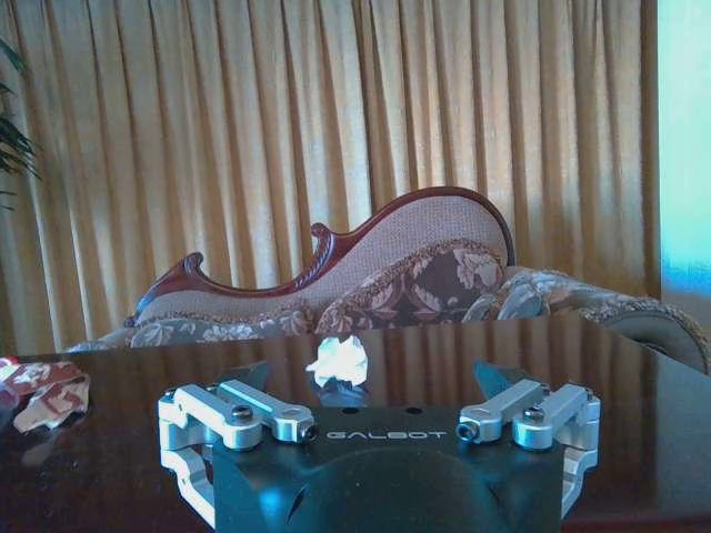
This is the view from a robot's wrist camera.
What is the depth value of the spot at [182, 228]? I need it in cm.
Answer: around 241.2 cm
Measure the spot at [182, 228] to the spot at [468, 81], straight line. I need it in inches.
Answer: around 68.8 in
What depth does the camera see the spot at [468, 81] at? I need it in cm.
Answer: around 230.8 cm
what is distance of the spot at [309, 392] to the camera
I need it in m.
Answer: around 0.473 m
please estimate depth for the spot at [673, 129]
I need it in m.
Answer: around 1.813 m
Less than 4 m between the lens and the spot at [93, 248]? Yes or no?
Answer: yes
